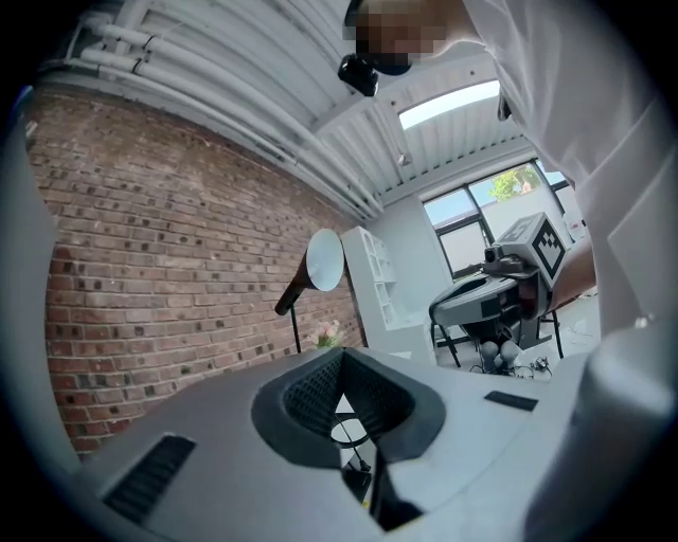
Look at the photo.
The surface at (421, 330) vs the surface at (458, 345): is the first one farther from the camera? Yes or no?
No.
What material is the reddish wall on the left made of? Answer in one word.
Brick
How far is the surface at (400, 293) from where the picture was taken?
8.6 feet.
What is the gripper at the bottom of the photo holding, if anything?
Nothing
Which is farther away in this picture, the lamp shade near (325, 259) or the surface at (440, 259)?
The surface at (440, 259).
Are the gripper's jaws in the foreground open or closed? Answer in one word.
Open
